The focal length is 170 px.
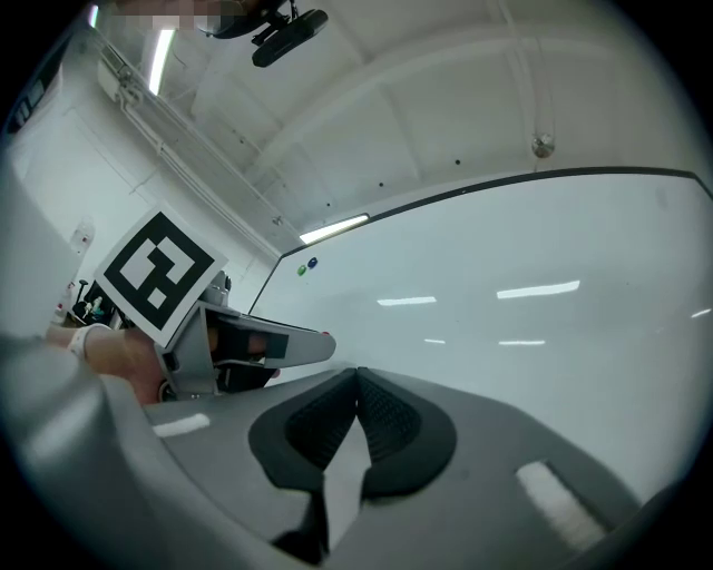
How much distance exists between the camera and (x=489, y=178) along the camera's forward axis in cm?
152.4

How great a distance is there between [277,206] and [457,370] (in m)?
3.67

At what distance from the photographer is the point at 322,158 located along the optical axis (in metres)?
2.13

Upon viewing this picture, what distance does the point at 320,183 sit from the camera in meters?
2.49

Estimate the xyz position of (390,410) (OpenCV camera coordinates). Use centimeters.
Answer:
(1.6, 6.0, 6.7)

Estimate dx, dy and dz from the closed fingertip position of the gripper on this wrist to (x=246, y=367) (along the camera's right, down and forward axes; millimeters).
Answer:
(-96, 27, 25)

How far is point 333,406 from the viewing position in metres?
0.07

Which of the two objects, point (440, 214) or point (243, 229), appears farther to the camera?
point (243, 229)

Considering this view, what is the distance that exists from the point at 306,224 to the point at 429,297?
3.48 m

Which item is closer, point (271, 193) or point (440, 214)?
point (440, 214)

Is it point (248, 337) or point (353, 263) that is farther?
point (353, 263)

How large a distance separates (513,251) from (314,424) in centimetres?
22.6

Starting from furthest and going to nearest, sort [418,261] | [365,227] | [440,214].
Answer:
[365,227], [440,214], [418,261]

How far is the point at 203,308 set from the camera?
0.241ft

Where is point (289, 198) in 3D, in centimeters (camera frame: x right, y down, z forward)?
(-128.4, -159.5, 286.6)

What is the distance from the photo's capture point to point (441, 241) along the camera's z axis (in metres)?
0.21

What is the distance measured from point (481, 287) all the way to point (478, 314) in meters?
0.03

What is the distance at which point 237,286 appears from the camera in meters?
2.67

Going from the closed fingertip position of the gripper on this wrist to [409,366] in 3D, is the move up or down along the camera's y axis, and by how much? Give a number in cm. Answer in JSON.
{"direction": "down", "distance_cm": 2.8}

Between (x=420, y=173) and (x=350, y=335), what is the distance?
2.50m

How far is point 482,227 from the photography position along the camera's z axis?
18.0cm

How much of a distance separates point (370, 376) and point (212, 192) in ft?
10.86

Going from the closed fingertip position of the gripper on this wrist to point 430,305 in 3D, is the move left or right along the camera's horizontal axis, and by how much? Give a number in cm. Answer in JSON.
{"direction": "right", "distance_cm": 8.6}

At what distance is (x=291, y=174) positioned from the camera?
7.969 ft

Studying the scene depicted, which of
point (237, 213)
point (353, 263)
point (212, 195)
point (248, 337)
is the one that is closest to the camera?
point (248, 337)

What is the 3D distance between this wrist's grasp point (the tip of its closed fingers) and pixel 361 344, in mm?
93

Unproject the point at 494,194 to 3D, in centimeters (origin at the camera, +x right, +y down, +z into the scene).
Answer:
(20.6, -13.3, 19.4)
